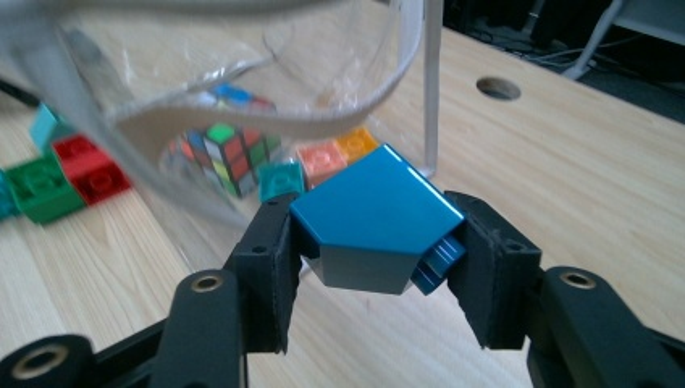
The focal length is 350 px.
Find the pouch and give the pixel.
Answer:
[241, 122]

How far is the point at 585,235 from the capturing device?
265mm

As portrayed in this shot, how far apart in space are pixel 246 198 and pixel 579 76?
197.5 cm

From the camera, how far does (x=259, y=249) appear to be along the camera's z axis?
7.2cm

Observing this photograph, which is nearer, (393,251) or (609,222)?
(393,251)

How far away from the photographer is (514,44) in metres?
1.94

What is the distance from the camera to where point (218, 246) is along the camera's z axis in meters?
0.24

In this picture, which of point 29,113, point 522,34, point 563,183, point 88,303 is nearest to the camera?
point 88,303

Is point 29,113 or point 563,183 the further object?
point 29,113

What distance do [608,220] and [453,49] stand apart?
0.28 metres

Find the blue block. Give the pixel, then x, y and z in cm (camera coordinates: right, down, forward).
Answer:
[375, 214], at (0.8, 0.5, 8.6)

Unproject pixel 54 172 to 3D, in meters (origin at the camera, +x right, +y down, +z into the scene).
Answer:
(-0.211, -0.016, 0.255)

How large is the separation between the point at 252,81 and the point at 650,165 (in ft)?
1.31

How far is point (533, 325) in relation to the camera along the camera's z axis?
2.68 inches

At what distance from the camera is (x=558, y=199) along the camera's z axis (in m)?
0.29

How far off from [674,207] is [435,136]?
0.21 meters

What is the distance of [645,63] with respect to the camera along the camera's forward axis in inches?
69.23

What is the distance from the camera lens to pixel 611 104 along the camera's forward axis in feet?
1.27

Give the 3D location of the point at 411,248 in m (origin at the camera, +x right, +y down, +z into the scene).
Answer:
(0.016, 0.012, 0.080)
